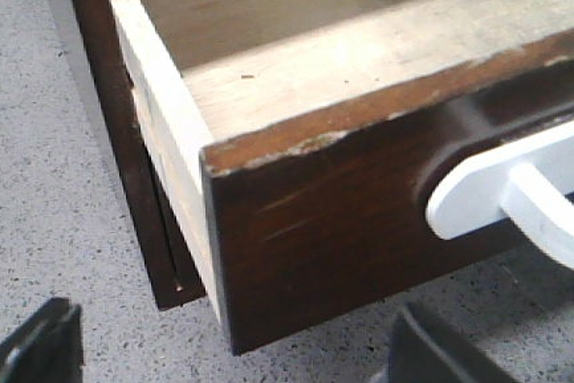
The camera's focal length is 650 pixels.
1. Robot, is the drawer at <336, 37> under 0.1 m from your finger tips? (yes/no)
no
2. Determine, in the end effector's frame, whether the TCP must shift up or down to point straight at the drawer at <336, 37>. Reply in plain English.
In the end effector's frame, the vertical direction toward the drawer at <336, 37> is up.
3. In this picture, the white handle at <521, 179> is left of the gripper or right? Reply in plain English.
In this image, the white handle at <521, 179> sits on the gripper's right.
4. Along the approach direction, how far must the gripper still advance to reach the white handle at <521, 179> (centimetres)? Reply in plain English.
The forward distance from the fingertips along the approach axis to the white handle at <521, 179> is 5.0 cm.
